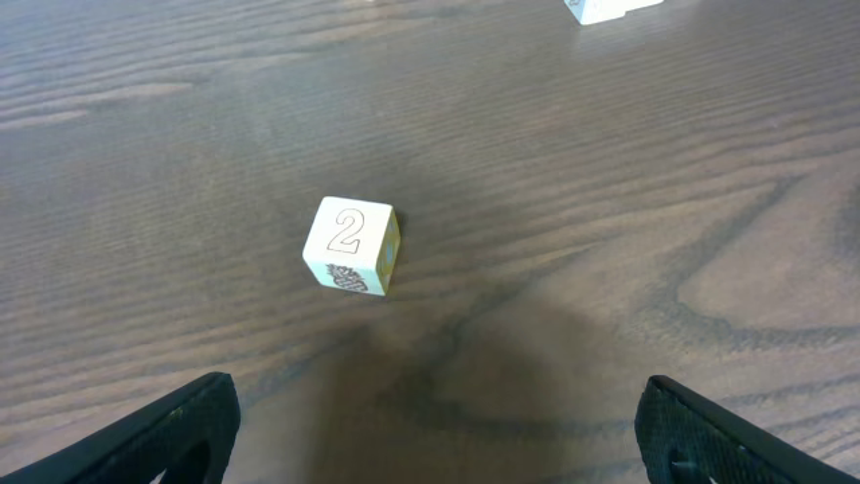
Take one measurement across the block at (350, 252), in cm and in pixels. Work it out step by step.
True size ≈ 3.8 cm
Edge pixels: (344, 288), (359, 200)
Apparent size = √((359 - 344)² + (288 - 200)²) = 89 px
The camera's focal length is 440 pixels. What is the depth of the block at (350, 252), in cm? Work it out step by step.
Distance from the camera = focal length · true size / apparent size = 440 · 3.8 / 89 = 18.8 cm
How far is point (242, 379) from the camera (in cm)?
17.9
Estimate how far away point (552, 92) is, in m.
0.244
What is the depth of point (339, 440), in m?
0.167
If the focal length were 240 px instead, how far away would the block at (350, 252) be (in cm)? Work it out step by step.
Distance from the camera = focal length · true size / apparent size = 240 · 3.8 / 89 = 10.2 cm
